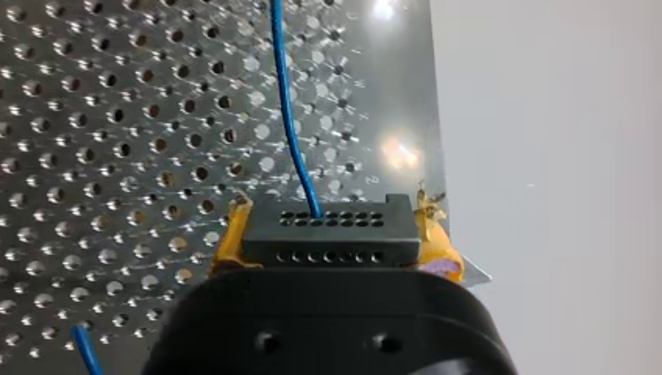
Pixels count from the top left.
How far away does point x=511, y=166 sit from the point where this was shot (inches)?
Roughly 12.9 inches from the viewpoint.
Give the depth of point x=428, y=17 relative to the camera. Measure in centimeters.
Point x=428, y=17 sits about 28.7 centimeters away.
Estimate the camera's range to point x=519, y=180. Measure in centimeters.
Close to 33.0 centimeters.
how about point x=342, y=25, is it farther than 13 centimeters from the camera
Yes.
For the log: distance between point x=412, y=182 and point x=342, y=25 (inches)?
4.1 inches or so.
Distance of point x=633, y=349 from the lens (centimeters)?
Point x=633, y=349 sits about 37.3 centimeters away.
